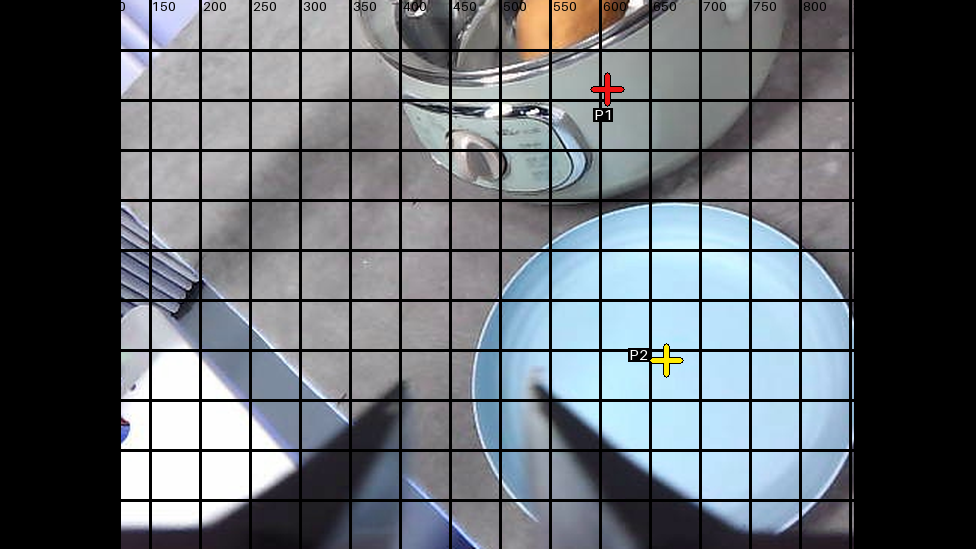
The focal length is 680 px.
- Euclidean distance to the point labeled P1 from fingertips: 25.4 cm
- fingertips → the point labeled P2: 26.7 cm
